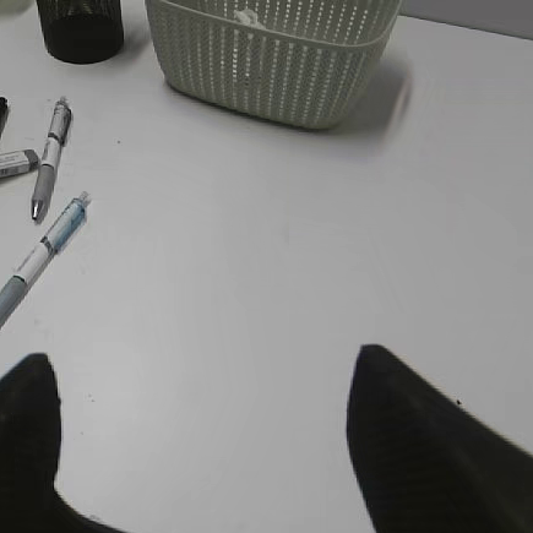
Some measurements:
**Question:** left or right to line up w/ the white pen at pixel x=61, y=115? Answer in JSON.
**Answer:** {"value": "left"}

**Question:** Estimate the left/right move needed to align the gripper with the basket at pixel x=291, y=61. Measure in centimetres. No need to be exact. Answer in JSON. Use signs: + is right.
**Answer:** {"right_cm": 7}

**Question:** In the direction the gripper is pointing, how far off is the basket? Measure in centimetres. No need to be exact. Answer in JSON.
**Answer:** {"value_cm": 39}

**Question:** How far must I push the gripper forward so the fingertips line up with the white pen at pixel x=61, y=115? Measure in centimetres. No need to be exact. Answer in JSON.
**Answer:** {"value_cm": 42}

